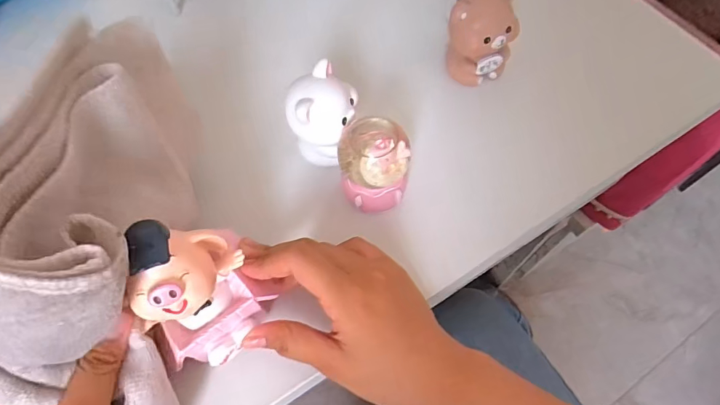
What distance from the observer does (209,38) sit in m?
0.385

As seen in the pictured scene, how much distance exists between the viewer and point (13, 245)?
0.166m

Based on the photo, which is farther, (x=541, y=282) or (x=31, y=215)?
(x=541, y=282)

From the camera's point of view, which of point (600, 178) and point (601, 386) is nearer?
point (600, 178)

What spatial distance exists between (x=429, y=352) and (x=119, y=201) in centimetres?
17.5

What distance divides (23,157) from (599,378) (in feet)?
3.487

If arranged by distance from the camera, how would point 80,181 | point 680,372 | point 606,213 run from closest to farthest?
point 80,181 < point 606,213 < point 680,372

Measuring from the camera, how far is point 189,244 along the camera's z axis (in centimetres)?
21.2

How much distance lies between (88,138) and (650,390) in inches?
42.96

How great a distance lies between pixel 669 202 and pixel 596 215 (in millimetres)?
568

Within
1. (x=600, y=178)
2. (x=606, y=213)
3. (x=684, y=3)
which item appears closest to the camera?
(x=600, y=178)

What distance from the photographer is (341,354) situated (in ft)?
0.750

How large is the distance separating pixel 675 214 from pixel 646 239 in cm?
8.5

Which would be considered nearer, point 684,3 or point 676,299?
point 684,3

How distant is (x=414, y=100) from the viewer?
342 mm

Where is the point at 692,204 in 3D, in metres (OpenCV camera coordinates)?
(0.765, 0.004, 1.024)

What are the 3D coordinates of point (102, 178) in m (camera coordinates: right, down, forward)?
(-0.125, -0.012, 0.216)

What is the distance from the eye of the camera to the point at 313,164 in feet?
1.039

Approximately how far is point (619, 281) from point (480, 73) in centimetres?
88.0

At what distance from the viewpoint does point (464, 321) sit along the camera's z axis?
49.1 centimetres

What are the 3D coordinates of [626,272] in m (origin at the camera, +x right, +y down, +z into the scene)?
(0.608, 0.158, 1.014)

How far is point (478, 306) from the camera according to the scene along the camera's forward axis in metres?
0.514

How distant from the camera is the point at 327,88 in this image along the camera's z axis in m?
0.270
